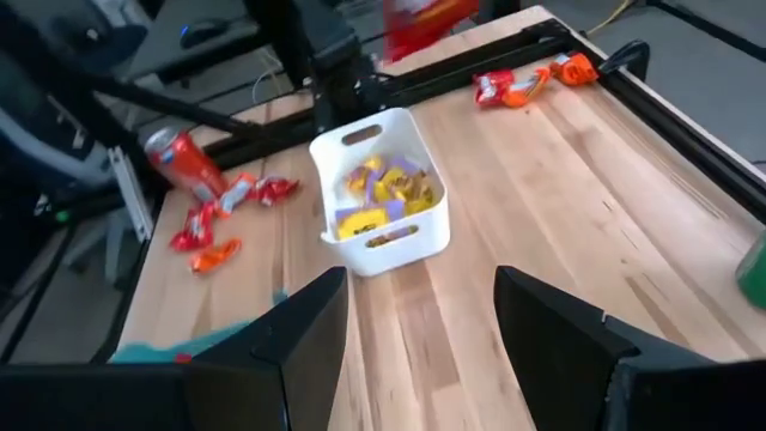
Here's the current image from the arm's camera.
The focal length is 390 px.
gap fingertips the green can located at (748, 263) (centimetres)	35.4
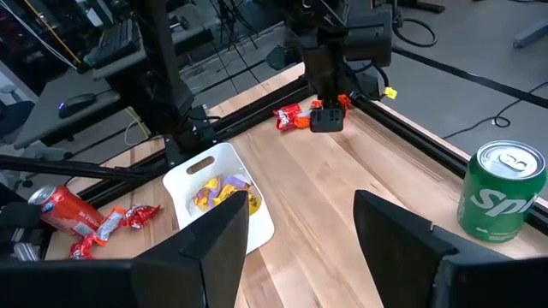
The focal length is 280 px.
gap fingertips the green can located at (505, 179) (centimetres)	26.6
